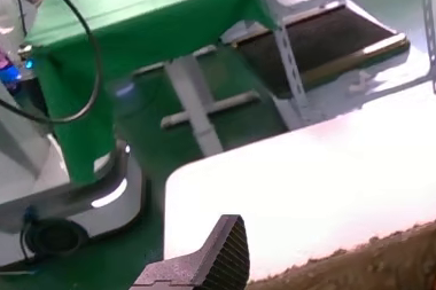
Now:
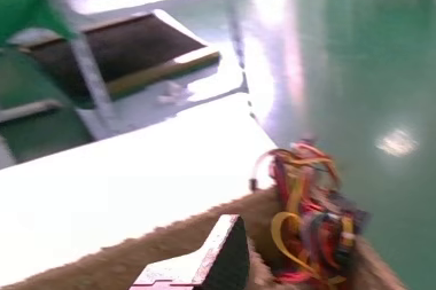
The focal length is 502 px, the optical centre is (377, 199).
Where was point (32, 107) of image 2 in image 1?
[238, 98]
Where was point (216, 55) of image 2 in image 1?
[404, 43]
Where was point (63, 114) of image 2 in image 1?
[263, 104]
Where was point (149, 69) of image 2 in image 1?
[341, 59]
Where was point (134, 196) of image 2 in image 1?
[329, 188]
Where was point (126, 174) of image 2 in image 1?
[322, 165]
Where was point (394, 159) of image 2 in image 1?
out of view
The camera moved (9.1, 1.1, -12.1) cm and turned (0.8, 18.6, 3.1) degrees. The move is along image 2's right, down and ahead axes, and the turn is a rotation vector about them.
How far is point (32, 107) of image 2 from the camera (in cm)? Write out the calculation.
Same point in image 1: (238, 98)
Lens distortion: small
With the camera's turn undone = (238, 98) rotated by (-0.8, -18.6, -3.1) degrees = (32, 103)
Disparity in y = 103 - 107 = -4 px, too small to triangulate
Depth by eye ≈ 218.9 cm
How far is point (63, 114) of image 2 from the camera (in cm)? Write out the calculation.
Same point in image 1: (263, 104)
Lens distortion: small
With the camera's turn undone = (263, 104) rotated by (-0.8, -18.6, -3.1) degrees = (65, 110)
Disparity in y = 110 - 114 = -4 px, too small to triangulate
Depth by eye ≈ 222.7 cm
